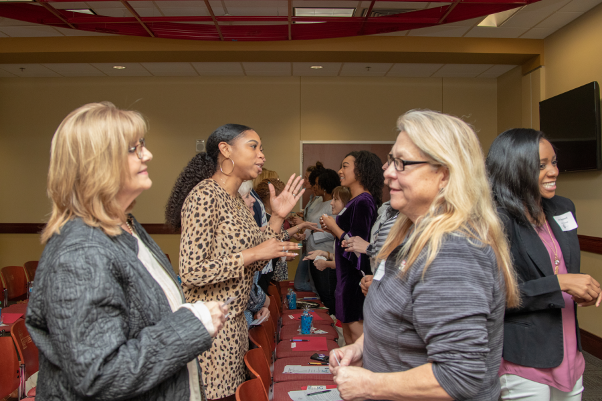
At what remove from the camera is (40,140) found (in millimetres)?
6547

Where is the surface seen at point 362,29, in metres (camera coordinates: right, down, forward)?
(0.68, -1.88, 4.54)

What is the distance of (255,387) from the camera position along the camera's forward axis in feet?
5.72

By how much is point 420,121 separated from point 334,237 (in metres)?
3.25

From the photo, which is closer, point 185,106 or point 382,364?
point 382,364

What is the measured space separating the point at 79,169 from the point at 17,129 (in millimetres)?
6984

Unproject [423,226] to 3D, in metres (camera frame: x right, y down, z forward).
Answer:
(0.30, 0.06, 1.01)

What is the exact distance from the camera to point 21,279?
464 cm

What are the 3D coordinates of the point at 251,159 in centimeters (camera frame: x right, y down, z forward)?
(-24, -20, 200)

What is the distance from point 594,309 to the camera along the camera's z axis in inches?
157

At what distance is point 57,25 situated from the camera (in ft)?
14.3

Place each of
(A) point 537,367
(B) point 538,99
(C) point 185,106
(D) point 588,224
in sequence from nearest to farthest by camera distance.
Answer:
1. (A) point 537,367
2. (D) point 588,224
3. (B) point 538,99
4. (C) point 185,106

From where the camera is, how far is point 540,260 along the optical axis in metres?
1.44

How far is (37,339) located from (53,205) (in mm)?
293

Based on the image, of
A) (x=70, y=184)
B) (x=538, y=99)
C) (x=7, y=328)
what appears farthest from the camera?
(x=538, y=99)

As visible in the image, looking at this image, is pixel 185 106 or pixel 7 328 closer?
pixel 7 328

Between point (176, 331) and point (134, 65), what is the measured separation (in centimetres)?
576

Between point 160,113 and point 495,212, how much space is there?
20.4ft

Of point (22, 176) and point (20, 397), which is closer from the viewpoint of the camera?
point (20, 397)

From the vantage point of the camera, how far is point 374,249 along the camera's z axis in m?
2.27

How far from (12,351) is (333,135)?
511cm

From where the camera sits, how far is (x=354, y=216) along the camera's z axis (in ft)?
9.96

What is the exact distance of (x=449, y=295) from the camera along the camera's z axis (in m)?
0.87
